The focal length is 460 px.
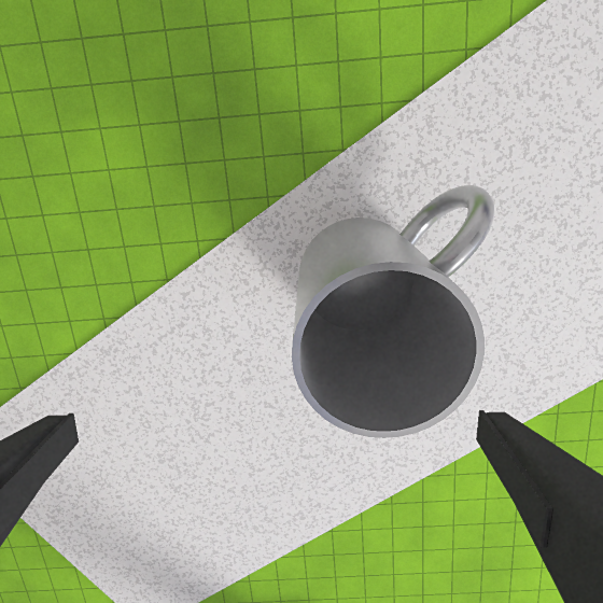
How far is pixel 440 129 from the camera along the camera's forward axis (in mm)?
248

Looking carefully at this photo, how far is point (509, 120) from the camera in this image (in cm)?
24.6

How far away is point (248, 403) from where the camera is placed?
302mm

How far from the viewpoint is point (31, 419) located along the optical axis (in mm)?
309

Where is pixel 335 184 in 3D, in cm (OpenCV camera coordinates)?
(1.9, -6.6, 25.8)

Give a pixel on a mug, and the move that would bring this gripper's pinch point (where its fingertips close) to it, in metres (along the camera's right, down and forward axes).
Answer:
(389,321), offset (0.059, -0.019, 0.161)

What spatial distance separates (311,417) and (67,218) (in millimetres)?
194

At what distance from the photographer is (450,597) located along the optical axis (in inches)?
13.93

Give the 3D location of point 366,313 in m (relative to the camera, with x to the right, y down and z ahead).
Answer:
(0.039, 0.007, 0.277)

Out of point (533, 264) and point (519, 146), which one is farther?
point (533, 264)

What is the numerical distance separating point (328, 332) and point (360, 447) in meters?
0.098

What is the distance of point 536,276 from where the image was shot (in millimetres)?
272

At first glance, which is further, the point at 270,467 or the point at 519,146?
the point at 270,467

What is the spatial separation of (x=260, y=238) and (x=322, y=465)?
0.532 feet

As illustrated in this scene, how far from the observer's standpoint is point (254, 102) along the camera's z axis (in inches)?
9.72

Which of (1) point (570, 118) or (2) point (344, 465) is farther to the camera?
(2) point (344, 465)

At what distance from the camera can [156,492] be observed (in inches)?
12.84

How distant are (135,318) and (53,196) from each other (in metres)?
0.084
